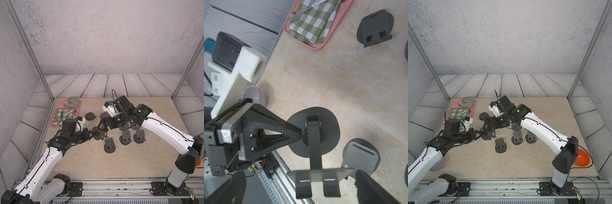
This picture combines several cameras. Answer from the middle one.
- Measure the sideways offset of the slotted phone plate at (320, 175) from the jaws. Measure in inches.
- Looks like 0.8 inches right.
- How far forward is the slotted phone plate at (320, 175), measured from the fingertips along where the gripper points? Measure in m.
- Looks like 0.014 metres.
